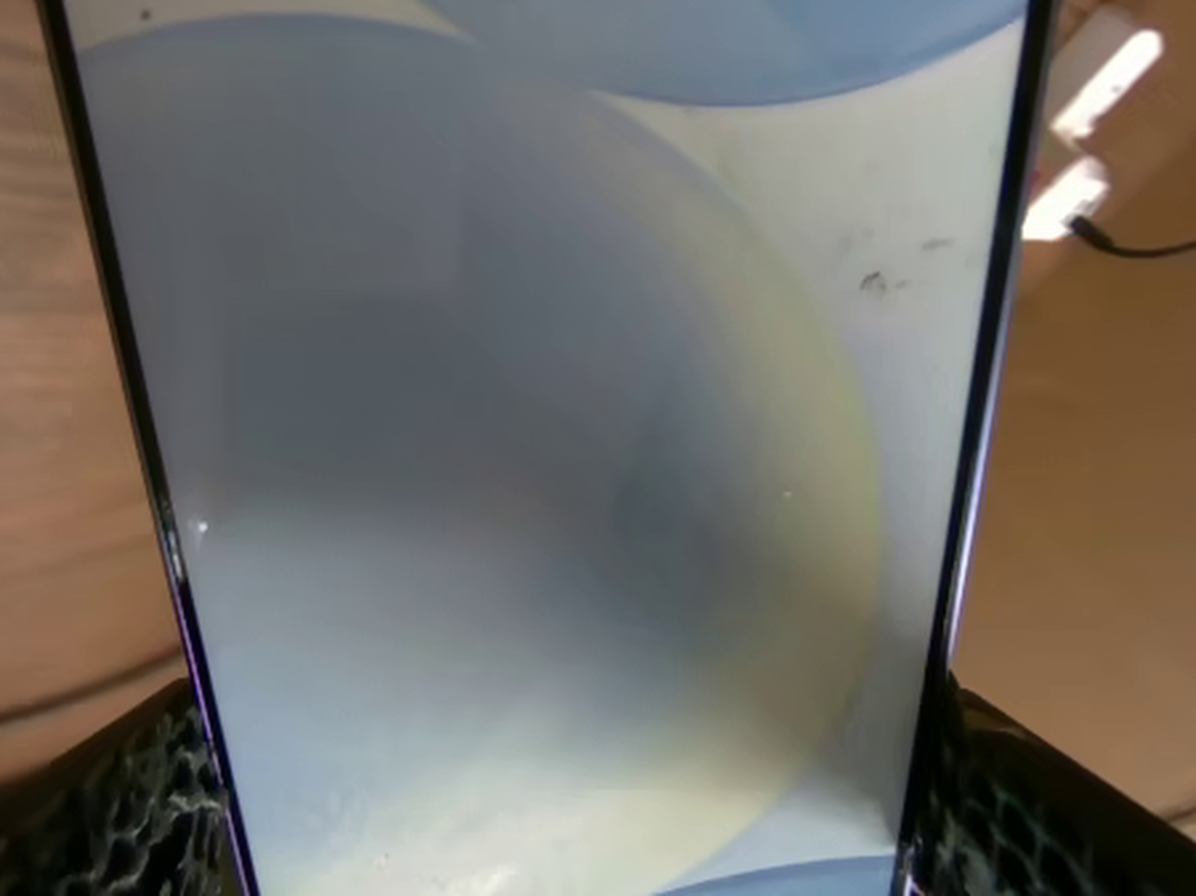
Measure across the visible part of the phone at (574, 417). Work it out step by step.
Physical size ≈ 7.4 cm
Edge pixels: (134, 417), (987, 417)
Size in pixels = 987 − 134 = 853 px
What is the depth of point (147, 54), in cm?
6.3
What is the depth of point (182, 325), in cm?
7.0
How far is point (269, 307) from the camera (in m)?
0.070
